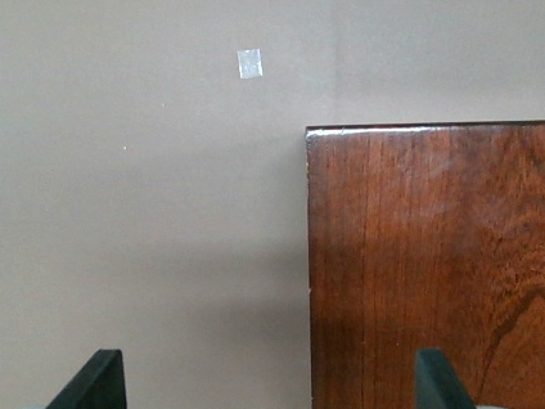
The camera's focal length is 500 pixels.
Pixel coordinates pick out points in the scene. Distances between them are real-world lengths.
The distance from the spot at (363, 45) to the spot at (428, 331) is 314mm.
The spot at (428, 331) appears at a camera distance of 347mm.
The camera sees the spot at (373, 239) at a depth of 340mm.
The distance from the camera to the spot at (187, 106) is 545mm.
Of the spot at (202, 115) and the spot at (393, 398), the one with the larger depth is the spot at (202, 115).
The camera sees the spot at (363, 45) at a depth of 527mm.
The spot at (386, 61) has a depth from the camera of 527mm.
